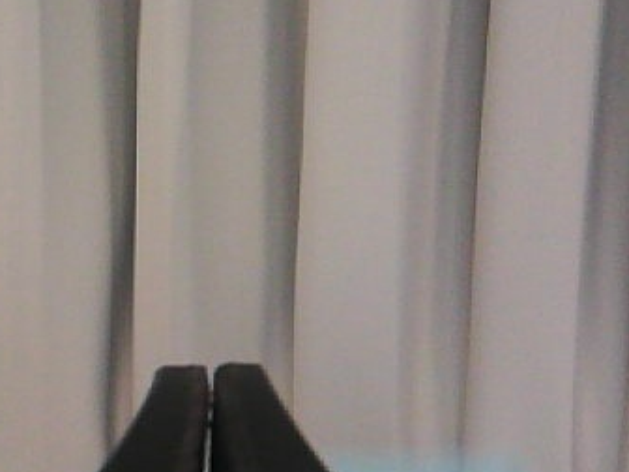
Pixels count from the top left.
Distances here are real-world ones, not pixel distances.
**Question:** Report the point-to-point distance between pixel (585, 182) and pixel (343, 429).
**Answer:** Best guess: 24 centimeters.

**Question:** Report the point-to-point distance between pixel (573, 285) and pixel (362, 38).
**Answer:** Best guess: 23 centimeters.

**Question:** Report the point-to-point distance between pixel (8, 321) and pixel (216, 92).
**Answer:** Best guess: 22 centimeters.

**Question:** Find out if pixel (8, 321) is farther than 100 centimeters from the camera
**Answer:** no

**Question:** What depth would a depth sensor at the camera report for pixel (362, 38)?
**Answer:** Looks like 60 centimeters.

